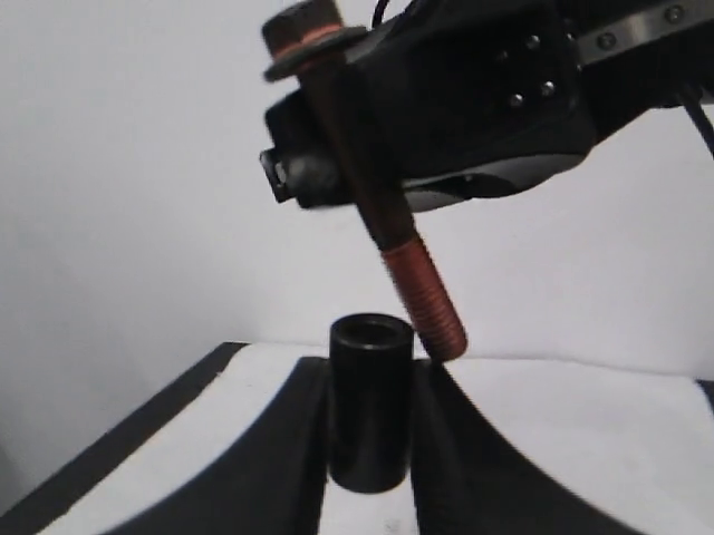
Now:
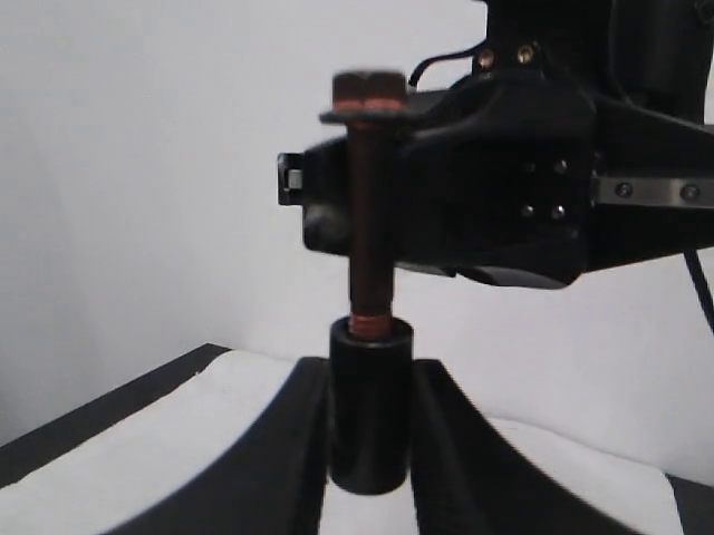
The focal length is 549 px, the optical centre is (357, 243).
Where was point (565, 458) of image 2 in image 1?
[593, 385]
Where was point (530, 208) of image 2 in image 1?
moved
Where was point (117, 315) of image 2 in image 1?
[130, 332]
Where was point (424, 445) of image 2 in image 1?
on the gripper
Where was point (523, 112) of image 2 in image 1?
moved
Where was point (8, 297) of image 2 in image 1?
[20, 334]
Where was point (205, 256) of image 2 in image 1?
[204, 258]
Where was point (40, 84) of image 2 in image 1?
out of view
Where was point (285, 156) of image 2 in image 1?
moved
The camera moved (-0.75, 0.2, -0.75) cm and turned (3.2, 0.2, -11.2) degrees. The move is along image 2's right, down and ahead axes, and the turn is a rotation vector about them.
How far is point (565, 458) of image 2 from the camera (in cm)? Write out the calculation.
In image 1: (593, 385)
Lens distortion: small
With the camera's turn undone = (593, 385) rotated by (-3.2, -0.2, 11.2) degrees = (559, 462)
Shift in x = 559 - 565 = -6 px, too small to triangulate
Estimated depth ≈ 66.0 cm
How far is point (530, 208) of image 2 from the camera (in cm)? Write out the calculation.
In image 1: it moved, so can't triangulate
Estimated depth ≈ 15.0 cm
